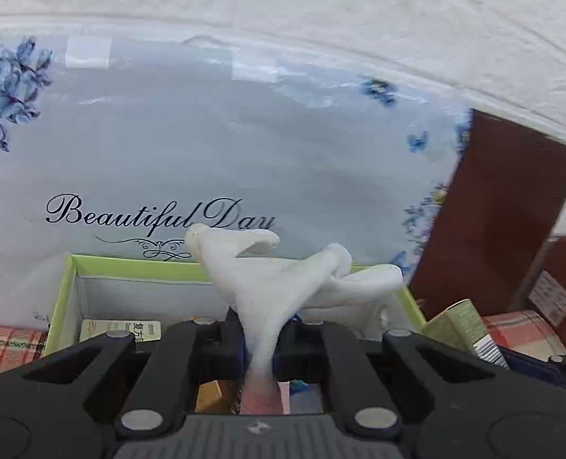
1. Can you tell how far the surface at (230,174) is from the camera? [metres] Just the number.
0.274
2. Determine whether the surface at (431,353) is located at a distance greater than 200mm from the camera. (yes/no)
No
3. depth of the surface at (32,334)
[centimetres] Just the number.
30.3
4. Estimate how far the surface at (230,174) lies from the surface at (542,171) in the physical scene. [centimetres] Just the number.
33.0
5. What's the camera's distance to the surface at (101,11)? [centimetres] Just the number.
20.9
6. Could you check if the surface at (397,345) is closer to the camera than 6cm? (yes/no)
No
